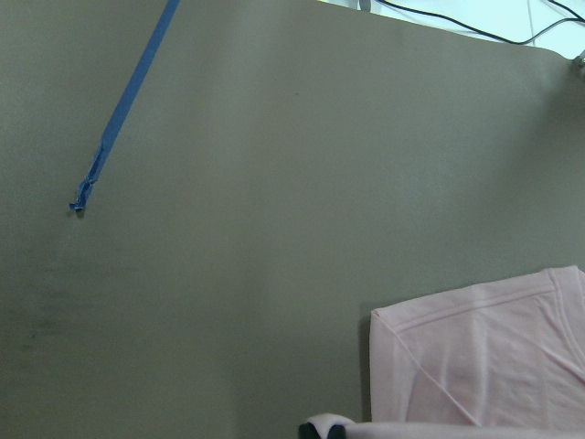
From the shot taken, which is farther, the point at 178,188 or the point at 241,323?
the point at 178,188

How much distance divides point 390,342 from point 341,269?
53mm

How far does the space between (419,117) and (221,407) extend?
0.254 m

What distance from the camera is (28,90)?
0.992 ft

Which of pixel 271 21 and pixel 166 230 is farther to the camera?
pixel 271 21

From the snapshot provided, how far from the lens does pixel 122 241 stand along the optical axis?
262mm

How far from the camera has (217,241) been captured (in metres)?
0.270

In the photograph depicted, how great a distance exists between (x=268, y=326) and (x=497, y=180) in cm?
20.5

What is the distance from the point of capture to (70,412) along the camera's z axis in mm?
217

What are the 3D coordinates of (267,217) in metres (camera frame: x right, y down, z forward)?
(-0.017, -0.003, 0.282)

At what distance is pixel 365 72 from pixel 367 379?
24.0 cm

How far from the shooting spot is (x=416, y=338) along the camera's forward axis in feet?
0.845

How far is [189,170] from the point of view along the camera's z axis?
290mm

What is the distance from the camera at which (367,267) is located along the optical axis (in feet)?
0.905

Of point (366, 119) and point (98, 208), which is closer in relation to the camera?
point (98, 208)

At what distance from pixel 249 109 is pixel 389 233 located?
0.454 feet

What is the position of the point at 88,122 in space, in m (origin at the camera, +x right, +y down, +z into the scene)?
(-0.143, -0.070, 0.297)

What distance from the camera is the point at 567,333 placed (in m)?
0.272

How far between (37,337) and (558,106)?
0.423 m

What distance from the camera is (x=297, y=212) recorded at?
11.28 inches

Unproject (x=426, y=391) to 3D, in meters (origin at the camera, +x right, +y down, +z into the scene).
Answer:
(0.077, 0.097, 0.244)

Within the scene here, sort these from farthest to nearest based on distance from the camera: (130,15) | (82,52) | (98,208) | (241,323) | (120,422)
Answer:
(130,15), (82,52), (98,208), (241,323), (120,422)

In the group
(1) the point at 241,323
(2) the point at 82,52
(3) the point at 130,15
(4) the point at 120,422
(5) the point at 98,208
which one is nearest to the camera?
(4) the point at 120,422
